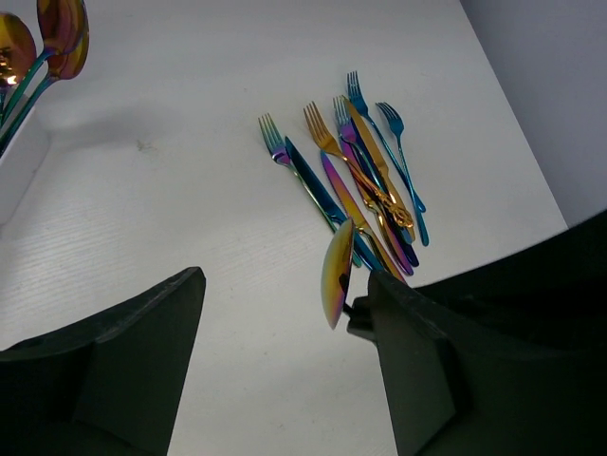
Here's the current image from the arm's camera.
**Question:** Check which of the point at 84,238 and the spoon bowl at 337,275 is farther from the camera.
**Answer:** the point at 84,238

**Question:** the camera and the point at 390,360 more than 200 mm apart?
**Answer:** nope

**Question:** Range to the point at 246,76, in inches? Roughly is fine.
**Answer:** 17 in

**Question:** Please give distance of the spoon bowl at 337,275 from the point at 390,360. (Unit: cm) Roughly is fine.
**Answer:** 3 cm

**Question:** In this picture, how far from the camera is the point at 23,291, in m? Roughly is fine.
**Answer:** 0.31 m

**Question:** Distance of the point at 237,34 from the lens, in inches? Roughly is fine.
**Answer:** 18 in

